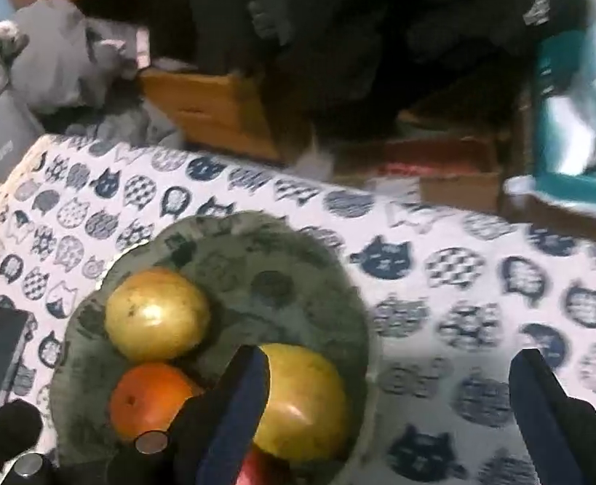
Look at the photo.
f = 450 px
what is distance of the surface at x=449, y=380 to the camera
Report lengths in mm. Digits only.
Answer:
250
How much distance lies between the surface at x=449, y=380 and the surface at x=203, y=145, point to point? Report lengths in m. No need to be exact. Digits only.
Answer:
0.83
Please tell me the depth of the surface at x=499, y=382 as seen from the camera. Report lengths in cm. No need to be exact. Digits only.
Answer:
24
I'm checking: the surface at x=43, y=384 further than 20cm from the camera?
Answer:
yes
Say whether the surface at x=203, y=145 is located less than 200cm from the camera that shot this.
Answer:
yes
